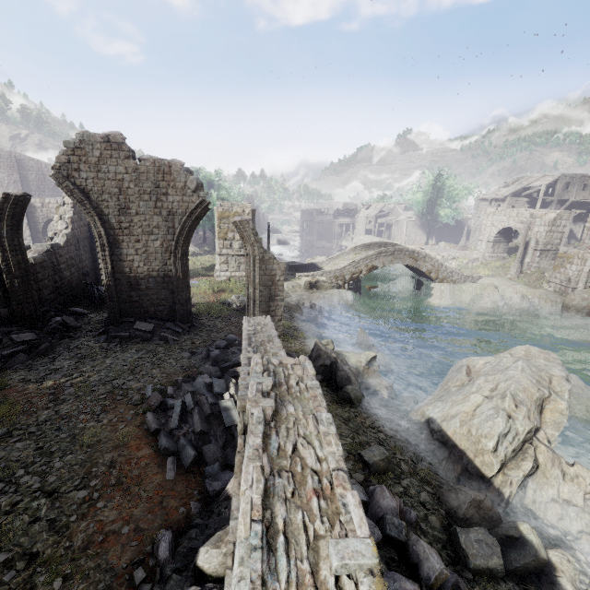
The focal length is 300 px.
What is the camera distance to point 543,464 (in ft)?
25.3

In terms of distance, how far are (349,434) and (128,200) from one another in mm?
11436

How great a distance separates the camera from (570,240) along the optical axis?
40500 millimetres

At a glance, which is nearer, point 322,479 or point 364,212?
point 322,479

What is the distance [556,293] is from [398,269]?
65.7 ft

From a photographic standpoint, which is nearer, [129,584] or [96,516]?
[129,584]

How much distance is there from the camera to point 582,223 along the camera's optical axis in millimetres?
39906

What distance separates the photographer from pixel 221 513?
4934mm

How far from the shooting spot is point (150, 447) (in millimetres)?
6406

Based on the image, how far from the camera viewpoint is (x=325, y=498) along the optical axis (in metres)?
2.19

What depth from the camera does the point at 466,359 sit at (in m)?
12.8

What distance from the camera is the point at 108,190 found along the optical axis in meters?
11.2

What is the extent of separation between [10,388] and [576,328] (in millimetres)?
29038

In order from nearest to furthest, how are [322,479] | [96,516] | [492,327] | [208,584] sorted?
[322,479], [208,584], [96,516], [492,327]

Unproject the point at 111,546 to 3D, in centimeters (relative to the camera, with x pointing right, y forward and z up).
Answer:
(-273, 438, -373)

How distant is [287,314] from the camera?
18.9 m

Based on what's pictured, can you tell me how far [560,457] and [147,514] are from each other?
987 cm

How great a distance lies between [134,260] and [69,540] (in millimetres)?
9789

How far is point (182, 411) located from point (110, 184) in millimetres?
9052

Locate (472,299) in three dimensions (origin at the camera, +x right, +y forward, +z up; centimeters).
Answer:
(1596, 2653, -37)

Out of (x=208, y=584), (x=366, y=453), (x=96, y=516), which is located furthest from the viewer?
(x=366, y=453)

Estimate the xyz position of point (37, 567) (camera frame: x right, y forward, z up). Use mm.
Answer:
(-3538, 4051, -3741)
